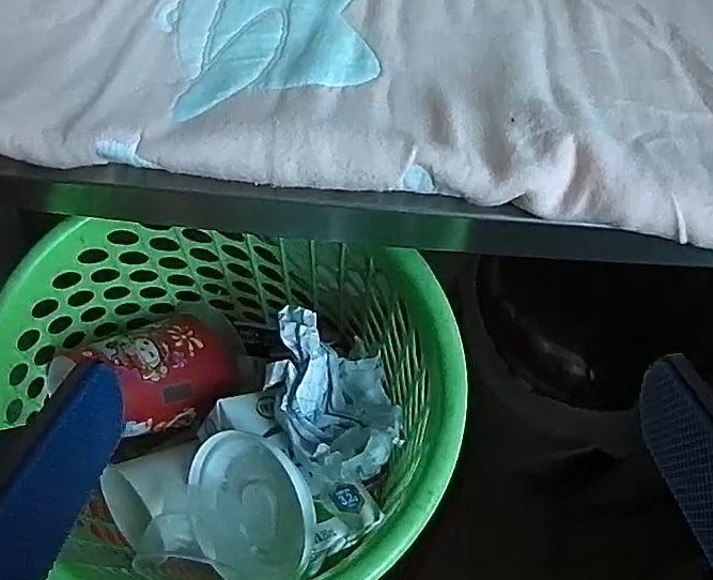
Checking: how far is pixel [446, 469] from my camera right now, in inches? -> Around 11.9 inches.
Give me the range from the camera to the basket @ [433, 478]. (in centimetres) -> That's 30.0 centimetres.
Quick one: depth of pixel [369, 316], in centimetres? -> 42.7 centimetres, roughly.
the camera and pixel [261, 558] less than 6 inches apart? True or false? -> false
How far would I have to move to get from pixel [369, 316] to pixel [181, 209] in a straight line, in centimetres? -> approx 15.5 centimetres
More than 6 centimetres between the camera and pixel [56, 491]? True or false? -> true
